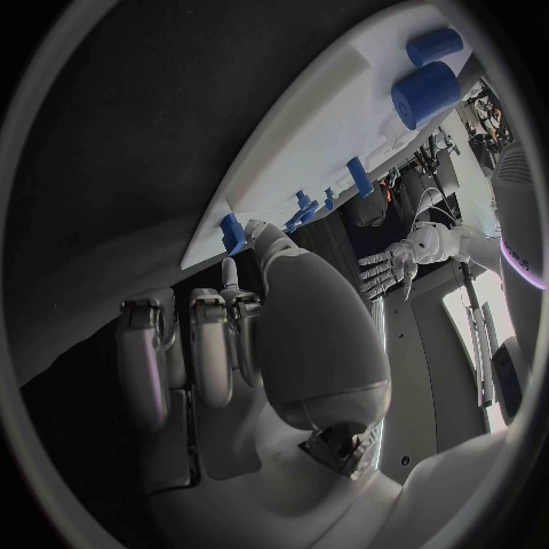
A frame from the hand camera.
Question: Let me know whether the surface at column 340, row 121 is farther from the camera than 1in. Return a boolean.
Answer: true

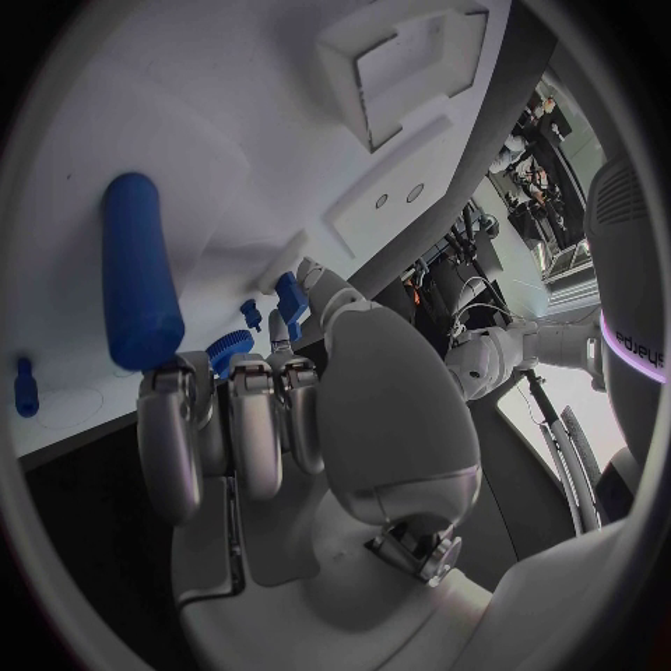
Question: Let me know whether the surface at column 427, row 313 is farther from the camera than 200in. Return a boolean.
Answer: false

